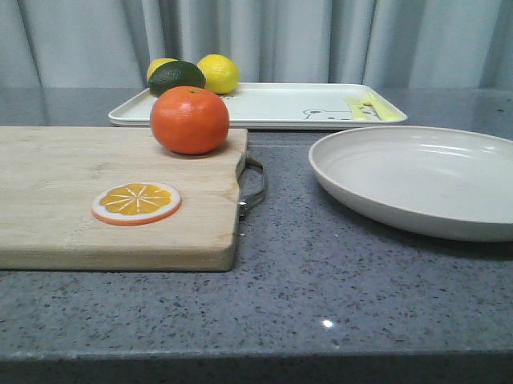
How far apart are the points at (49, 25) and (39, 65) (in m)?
0.076
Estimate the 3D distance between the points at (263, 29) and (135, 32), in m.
0.254
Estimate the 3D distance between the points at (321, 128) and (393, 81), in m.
0.404
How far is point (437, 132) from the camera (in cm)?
38.9
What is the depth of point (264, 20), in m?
0.789
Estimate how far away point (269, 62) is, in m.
0.816
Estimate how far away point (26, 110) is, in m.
0.756
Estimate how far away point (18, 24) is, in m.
0.706
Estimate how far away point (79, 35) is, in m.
0.718
